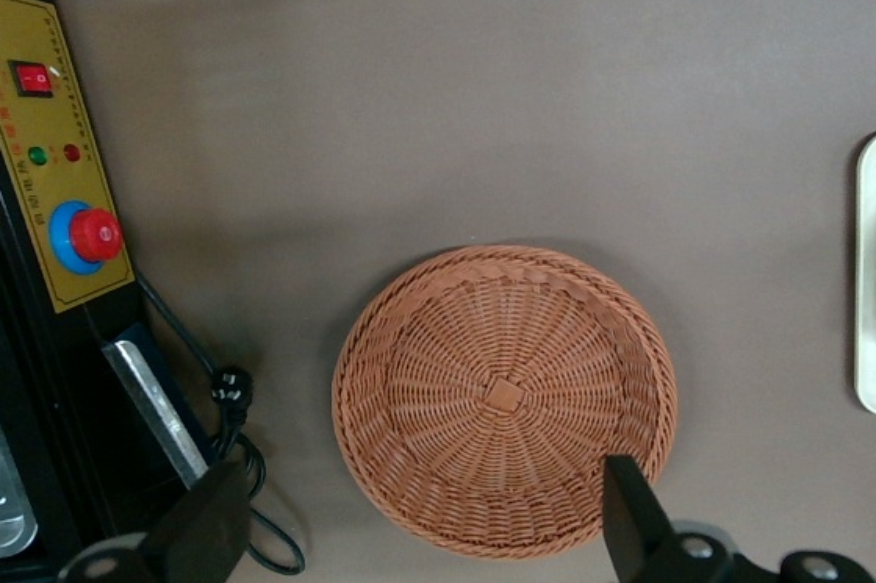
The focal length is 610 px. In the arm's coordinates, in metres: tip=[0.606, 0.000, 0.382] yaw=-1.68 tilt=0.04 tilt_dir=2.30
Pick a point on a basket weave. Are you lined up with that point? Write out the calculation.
Basket weave: at (502, 369)
Going straight down, the gripper lands at: (499, 246)
Error right in the picture ≈ 0.000 m
Error up in the picture ≈ -0.120 m
Picture right, in the arm's axes = (cos(yaw), sin(yaw)) = (cos(-1.68), sin(-1.68)) = (-0.109, -0.994)
Picture up, in the arm's axes = (-sin(yaw), cos(yaw)) = (0.994, -0.109)
Move = error right × picture right + error up × picture up = 0.000 × (-0.109, -0.994) + (-0.120) × (0.994, -0.109) = (-0.119, 0.013) m
New position = tip + move = (0.606, 0.000) + (-0.119, 0.013) = (0.487, 0.013) m
Distance to move = √((-0.119)² + 0.013²) = 0.120 m
Lined up (within 0.02 m)? 0.120 ≥ 0.02, so no
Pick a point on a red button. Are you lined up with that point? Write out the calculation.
Red button: at (96, 230)
Going straight down, the gripper lands at: (499, 246)
Error right in the picture ≈ -0.309 m
Error up in the picture ≈ 0.019 m
Picture right, in the arm's axes = (cos(yaw), sin(yaw)) = (cos(-1.68), sin(-1.68)) = (-0.109, -0.994)
Picture up, in the arm's axes = (-sin(yaw), cos(yaw)) = (0.994, -0.109)
Move = error right × picture right + error up × picture up = -0.309 × (-0.109, -0.994) + 0.019 × (0.994, -0.109) = (0.053, 0.305) m
New position = tip + move = (0.606, 0.000) + (0.053, 0.305) = (0.659, 0.305) m
Distance to move = √(0.053² + 0.305²) = 0.310 m
Lined up (within 0.02 m)? 0.310 ≥ 0.02, so no
